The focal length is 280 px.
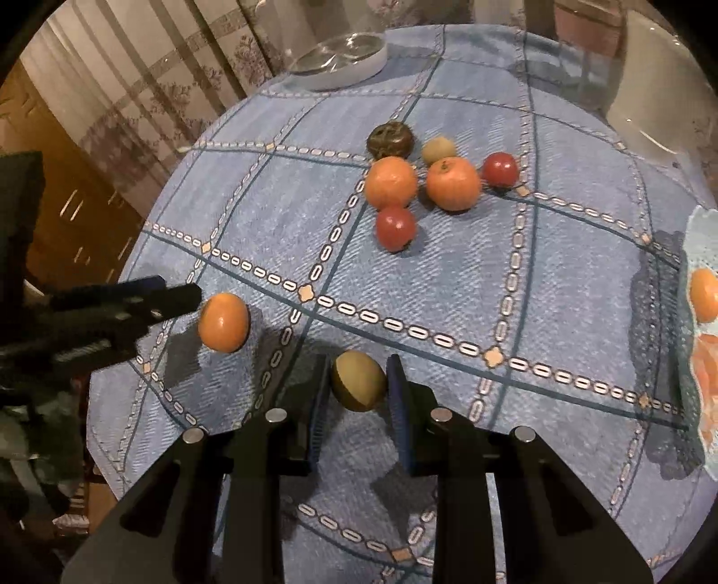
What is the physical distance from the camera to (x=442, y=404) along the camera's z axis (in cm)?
14.0

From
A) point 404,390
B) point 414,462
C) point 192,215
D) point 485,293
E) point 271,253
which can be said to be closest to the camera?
point 414,462

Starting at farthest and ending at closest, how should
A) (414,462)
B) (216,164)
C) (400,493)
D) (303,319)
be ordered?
(216,164), (303,319), (400,493), (414,462)

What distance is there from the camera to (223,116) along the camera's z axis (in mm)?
317

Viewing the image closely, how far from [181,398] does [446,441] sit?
20.4cm

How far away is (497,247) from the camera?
0.166m

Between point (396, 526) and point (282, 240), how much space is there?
217mm

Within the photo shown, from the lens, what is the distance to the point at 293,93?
325 millimetres

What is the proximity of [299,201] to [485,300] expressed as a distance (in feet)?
0.554

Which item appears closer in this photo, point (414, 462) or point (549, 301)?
point (414, 462)

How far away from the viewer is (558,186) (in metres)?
0.166

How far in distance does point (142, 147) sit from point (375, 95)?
129.1 cm

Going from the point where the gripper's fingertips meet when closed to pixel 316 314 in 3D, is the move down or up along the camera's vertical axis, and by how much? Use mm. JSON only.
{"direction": "up", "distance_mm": 23}

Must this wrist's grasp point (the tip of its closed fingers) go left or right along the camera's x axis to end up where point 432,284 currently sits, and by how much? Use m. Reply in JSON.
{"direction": "right", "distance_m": 0.047}

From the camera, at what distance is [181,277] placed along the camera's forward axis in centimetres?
22.8

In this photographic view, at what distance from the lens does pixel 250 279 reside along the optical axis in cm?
20.7

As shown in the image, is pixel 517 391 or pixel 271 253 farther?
pixel 271 253

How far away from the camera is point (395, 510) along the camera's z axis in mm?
119

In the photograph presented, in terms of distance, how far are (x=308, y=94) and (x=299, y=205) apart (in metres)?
0.228

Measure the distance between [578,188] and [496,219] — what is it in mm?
92

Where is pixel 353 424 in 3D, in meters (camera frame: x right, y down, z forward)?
(-0.001, 0.076, 0.148)

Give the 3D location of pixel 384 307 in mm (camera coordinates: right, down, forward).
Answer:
(17, 8, 171)

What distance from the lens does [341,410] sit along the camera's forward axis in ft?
0.502

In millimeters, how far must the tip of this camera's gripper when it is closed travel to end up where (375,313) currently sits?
50

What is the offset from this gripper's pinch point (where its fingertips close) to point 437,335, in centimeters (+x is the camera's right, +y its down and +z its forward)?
(4.7, -1.2, 2.7)

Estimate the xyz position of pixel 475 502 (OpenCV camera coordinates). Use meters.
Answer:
(0.025, 0.044, 0.042)

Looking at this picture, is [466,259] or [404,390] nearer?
[404,390]
